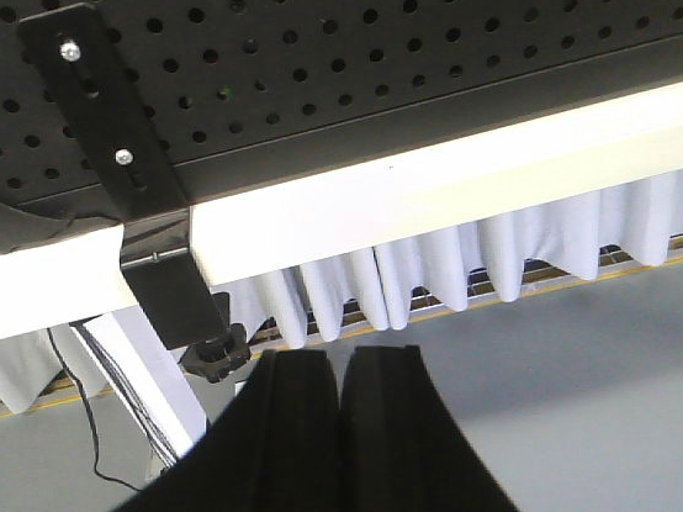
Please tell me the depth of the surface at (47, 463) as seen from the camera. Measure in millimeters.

Estimated at 1264 mm.

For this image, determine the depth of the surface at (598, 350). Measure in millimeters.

Estimated at 1210 mm.

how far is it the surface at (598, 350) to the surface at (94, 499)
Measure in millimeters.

1014 mm or so.

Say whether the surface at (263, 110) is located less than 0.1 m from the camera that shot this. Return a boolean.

false

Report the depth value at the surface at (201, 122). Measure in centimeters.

Around 26.2 cm.

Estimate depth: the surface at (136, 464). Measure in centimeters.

About 121.7 cm.

